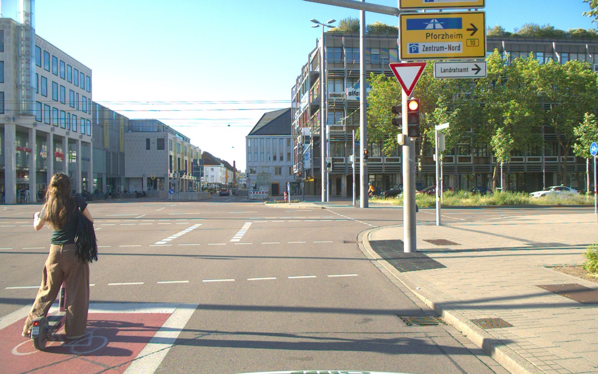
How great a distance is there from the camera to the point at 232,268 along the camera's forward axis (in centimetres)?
920

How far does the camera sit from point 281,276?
8429 millimetres

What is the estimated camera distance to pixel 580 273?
26.7 ft

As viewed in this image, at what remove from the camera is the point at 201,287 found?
24.5 ft

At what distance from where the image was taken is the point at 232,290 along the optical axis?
7.23 meters

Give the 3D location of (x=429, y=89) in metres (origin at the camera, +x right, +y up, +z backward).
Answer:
(15.04, 10.75, -60.06)

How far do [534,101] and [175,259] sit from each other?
194 ft

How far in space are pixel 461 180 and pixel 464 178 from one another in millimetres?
1680

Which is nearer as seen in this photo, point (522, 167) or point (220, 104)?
point (220, 104)

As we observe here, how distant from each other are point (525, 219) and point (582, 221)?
209 cm

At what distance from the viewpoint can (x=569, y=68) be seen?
2281 inches

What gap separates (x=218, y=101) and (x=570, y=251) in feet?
87.7

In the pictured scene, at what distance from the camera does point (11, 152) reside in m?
60.1

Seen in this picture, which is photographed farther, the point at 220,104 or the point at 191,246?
the point at 220,104

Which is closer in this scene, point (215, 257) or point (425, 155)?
point (215, 257)

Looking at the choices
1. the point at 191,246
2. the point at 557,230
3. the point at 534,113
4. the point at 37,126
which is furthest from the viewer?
the point at 37,126

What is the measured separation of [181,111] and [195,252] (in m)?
26.8

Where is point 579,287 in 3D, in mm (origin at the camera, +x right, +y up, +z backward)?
(3811, -1369, -6959)

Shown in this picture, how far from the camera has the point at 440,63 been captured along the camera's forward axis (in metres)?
11.1

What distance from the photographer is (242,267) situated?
9.13 m

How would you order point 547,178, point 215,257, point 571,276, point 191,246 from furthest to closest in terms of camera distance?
point 547,178 > point 191,246 > point 215,257 > point 571,276

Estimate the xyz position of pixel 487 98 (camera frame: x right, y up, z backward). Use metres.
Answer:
(21.35, 9.43, -58.37)

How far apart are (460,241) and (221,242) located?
246 inches
